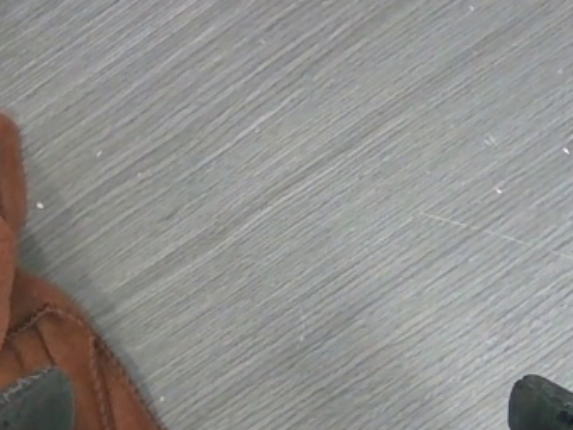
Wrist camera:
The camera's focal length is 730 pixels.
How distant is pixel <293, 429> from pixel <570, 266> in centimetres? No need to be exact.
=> 14 centimetres
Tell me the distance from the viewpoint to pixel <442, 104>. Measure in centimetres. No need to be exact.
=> 33 centimetres
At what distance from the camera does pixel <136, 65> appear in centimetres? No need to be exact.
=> 36 centimetres
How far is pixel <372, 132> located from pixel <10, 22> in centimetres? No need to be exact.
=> 18 centimetres
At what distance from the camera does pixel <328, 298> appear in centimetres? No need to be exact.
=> 32 centimetres
